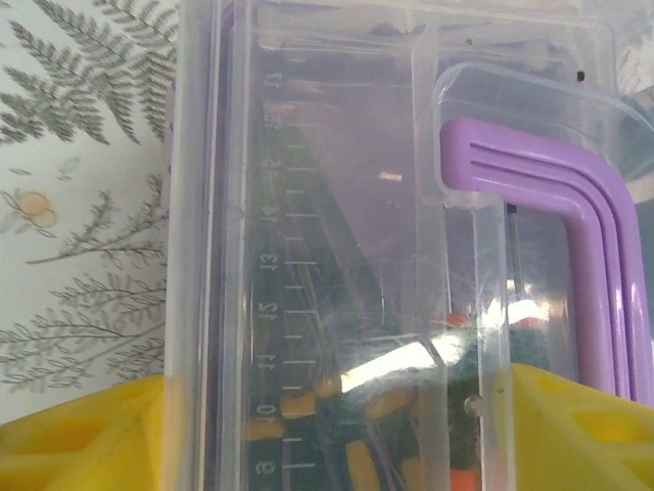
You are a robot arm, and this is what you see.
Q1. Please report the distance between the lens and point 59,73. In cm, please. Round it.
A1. Around 18cm.

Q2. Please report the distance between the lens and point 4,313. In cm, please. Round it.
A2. Around 16cm.

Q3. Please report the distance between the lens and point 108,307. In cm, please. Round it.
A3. Around 18cm.

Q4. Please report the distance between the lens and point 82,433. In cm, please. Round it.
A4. Around 7cm.

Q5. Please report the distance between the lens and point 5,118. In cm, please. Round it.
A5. Around 17cm.

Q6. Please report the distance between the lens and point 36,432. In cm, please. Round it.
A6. Around 7cm.

